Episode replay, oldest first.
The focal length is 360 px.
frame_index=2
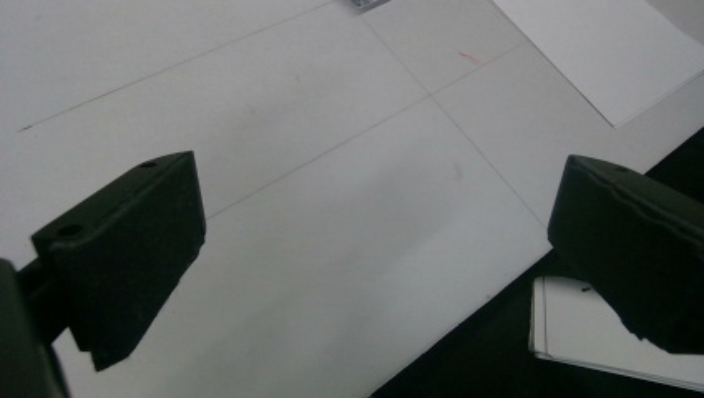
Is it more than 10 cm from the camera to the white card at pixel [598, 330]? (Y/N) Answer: Y
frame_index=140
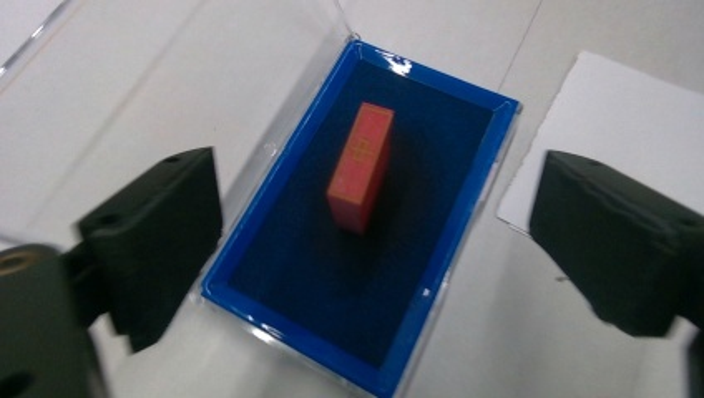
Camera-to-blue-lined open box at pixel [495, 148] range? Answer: approximately 15.0 cm
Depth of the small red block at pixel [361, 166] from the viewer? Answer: approximately 12.1 cm
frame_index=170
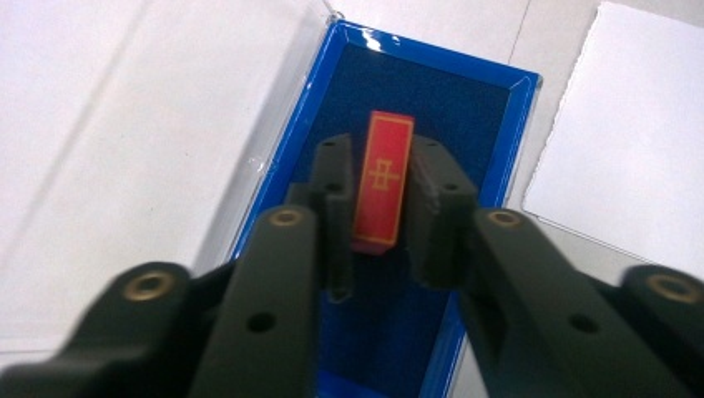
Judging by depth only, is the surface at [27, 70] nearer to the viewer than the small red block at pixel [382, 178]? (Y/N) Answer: N
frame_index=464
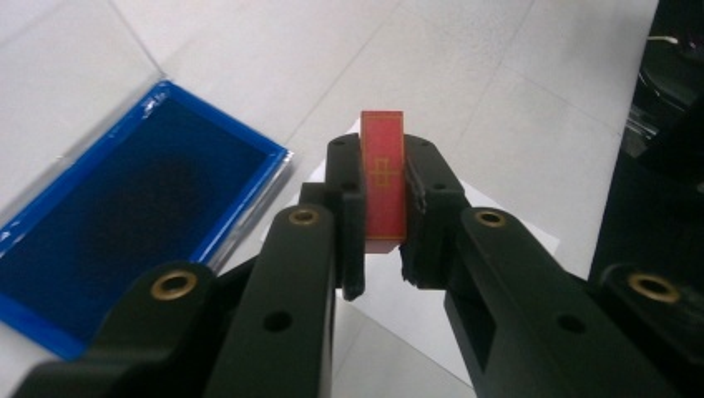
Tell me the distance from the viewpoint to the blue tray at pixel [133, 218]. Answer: approximately 17.1 cm
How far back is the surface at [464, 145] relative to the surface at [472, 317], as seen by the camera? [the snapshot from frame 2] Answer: approximately 3.5 cm
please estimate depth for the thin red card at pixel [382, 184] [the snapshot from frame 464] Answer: approximately 10.2 cm
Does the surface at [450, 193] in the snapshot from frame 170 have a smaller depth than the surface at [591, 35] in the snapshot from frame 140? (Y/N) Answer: Y
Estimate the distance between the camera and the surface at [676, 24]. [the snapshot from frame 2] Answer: approximately 25.6 cm
